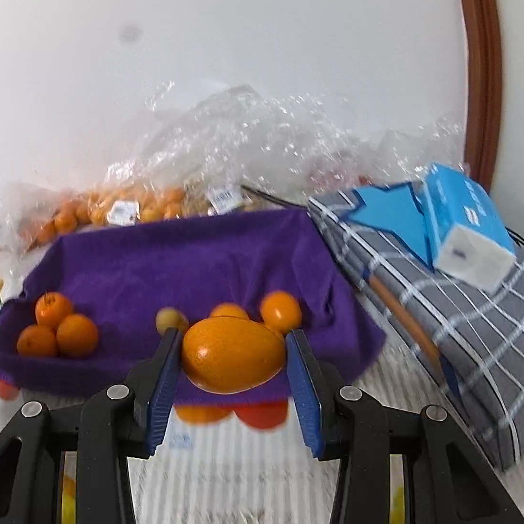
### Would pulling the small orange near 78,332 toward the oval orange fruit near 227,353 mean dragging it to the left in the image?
No

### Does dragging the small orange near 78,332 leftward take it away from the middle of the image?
Yes

